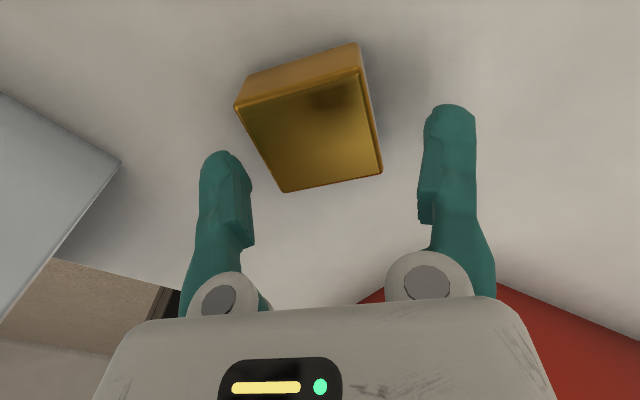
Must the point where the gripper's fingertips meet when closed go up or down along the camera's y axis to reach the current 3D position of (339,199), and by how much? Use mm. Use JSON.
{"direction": "down", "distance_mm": 20}

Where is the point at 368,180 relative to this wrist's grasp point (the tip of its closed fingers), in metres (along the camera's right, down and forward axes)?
(0.025, 0.009, 0.054)

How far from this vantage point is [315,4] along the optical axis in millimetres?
111

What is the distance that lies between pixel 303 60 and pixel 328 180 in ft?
0.172

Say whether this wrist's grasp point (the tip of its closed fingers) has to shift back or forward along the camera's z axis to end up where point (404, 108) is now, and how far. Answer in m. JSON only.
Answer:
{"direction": "forward", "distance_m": 0.019}

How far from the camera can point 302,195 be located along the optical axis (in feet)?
0.612

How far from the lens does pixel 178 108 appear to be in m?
0.146

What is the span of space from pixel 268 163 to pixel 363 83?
0.177ft

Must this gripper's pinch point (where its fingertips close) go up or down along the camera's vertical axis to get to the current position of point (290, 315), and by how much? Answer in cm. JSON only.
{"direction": "down", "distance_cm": 4.1}

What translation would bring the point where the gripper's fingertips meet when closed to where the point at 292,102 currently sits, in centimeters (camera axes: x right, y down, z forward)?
(-1.4, -1.6, -1.0)

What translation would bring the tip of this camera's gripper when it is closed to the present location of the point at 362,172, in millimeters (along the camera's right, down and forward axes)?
(16, 8, 13)

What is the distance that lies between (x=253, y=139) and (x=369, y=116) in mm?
49

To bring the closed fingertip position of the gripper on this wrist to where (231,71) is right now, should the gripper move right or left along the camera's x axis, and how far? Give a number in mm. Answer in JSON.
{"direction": "left", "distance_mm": 43}

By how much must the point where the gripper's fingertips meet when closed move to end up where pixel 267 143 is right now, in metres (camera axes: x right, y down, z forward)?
(-0.026, -0.004, 0.004)

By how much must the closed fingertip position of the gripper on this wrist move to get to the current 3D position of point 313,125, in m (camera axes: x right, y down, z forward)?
(-0.006, -0.009, -0.003)

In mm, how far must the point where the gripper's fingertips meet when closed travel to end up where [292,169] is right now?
22

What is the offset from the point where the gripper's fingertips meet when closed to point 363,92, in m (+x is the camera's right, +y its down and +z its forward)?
(0.012, -0.019, -0.014)

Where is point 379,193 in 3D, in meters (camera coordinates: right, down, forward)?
(0.037, -0.004, 0.183)

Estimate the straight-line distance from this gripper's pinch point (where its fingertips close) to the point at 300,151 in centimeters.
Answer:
1.4

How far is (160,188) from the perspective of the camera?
18.7cm
